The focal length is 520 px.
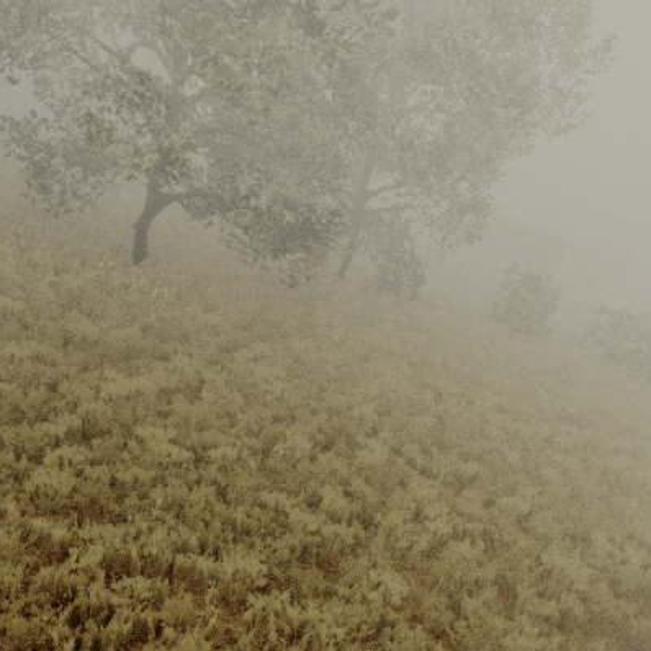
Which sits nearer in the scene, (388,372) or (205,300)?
(388,372)

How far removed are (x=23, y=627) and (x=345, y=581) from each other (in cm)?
340

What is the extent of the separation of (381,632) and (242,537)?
6.90 feet

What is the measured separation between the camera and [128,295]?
13.4 meters

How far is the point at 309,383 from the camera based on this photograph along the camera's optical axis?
11581 millimetres

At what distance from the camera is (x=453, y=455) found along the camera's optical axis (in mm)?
9511

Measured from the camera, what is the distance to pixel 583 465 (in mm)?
10465

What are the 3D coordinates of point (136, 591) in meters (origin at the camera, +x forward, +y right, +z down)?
(5.13, -1.92, 2.73)

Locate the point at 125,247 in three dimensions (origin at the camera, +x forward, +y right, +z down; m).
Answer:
(19.14, -6.93, -2.56)

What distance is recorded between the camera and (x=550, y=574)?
24.5 feet

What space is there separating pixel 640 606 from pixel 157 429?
25.2 ft

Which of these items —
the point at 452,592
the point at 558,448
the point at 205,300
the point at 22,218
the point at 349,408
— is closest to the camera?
the point at 452,592

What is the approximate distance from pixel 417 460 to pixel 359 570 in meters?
3.63

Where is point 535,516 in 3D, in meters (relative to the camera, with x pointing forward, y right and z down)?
(8.52, 3.64, 3.31)

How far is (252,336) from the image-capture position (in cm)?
1351

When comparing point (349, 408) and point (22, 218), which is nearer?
point (349, 408)

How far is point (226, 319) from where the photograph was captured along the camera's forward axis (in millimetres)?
14647

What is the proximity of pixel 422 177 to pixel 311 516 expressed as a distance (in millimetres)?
15906

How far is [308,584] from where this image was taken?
5.47 meters

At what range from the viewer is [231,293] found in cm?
1728

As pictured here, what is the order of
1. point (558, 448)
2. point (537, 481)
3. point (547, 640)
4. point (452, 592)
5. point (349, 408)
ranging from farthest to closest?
point (558, 448) → point (349, 408) → point (537, 481) → point (452, 592) → point (547, 640)

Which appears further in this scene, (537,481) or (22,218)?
(22,218)

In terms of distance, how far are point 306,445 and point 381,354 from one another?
7331 mm
